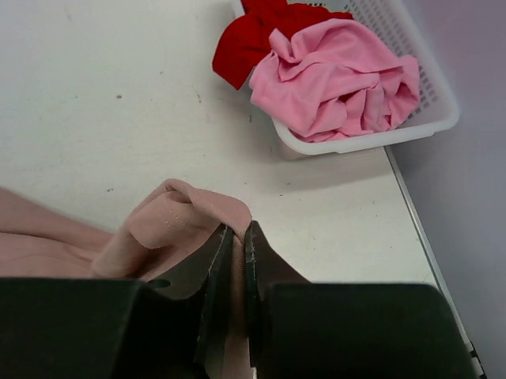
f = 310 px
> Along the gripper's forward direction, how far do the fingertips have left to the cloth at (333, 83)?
253 mm
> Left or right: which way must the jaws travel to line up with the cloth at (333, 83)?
right
